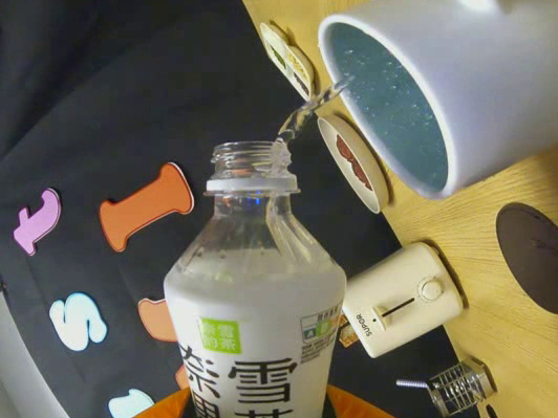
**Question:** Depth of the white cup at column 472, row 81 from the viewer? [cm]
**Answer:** It's roughly 7.4 cm from the lens.

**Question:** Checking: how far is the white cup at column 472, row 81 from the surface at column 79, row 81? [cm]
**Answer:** roughly 120.5 cm

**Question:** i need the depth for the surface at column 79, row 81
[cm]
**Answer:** Close to 93.4 cm.

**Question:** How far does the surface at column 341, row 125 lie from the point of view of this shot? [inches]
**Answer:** It's roughly 19.3 in from the lens.

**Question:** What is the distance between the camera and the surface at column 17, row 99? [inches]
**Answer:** Roughly 35.2 in from the viewpoint.

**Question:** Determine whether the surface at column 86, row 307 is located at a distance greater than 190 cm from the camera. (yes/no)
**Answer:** no

